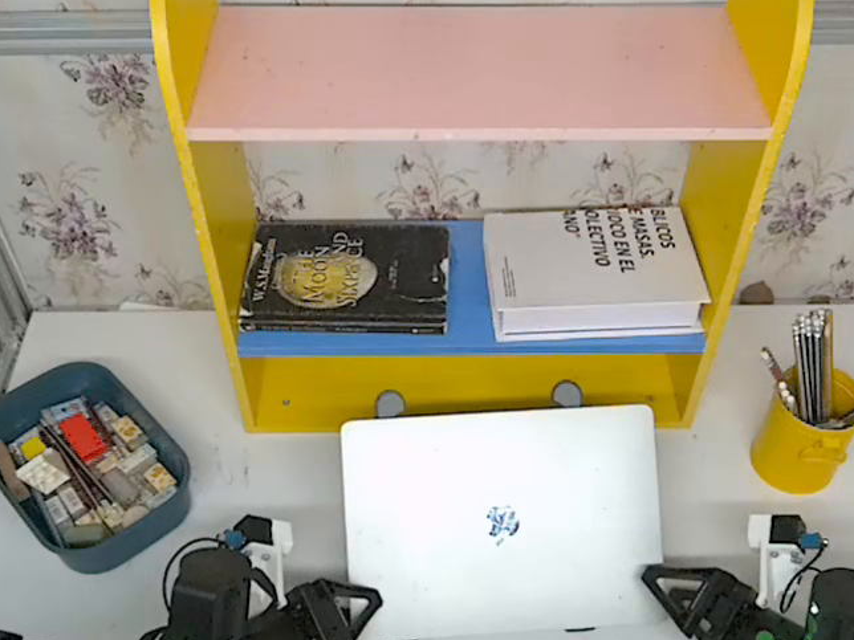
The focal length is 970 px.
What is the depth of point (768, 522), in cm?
89.3
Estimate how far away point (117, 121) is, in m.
1.08
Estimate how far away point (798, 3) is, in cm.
74.8
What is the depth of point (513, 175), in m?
1.14
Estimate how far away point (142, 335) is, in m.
1.24
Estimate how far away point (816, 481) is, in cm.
106.1
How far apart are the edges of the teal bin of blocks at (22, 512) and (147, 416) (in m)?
0.16
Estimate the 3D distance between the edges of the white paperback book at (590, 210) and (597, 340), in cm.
15.4
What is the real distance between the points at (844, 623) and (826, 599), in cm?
2.3
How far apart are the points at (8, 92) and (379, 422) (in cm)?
55.5
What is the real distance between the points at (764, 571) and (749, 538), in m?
0.04
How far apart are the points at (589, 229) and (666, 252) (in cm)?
8.7
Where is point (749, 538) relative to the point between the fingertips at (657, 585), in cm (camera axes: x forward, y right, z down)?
-4.4, 7.6, -5.1
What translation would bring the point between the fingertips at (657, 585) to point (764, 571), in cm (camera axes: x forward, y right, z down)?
-6.8, 8.1, -2.5
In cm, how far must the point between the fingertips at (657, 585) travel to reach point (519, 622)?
13.8
